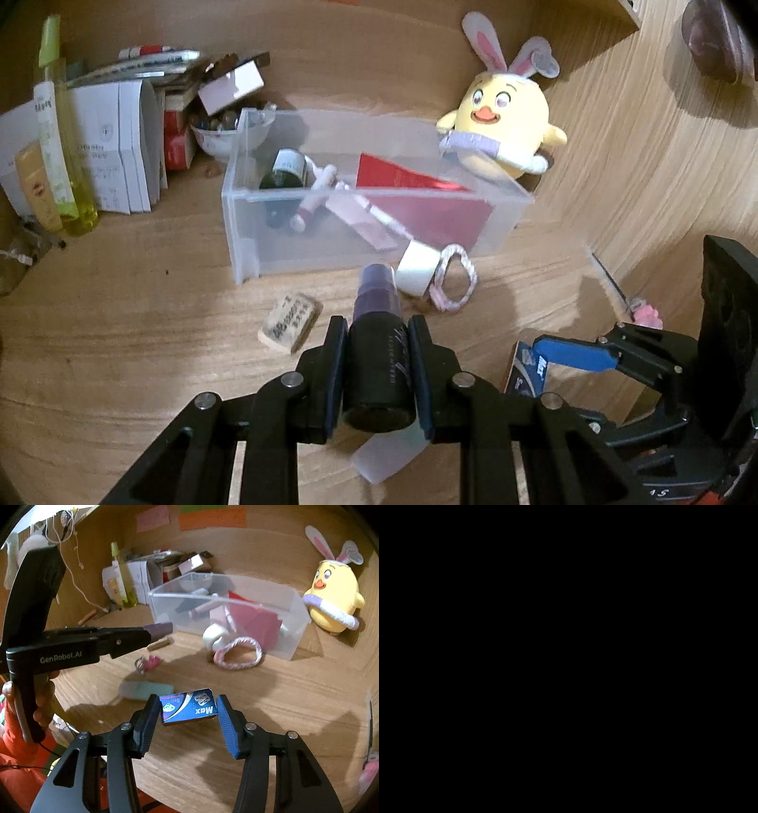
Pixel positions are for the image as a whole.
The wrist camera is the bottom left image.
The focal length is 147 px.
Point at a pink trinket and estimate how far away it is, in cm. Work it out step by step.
Pixel: (148, 663)
Edge pixels: (136, 668), (158, 656)
Size in the image = sqrt((158 - 136)^2 + (668 - 656)^2) = 25 px
Physical size: about 3.9 cm
Distance = focal length * physical size / size in the image = 147 * 3.9 / 25 = 22.9 cm
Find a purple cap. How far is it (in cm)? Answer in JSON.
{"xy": [161, 629], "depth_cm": 17.0}
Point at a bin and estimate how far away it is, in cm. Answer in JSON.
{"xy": [225, 616], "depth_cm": 19.7}
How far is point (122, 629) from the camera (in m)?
0.137
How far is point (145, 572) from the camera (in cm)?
31.7
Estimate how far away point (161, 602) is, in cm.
23.5
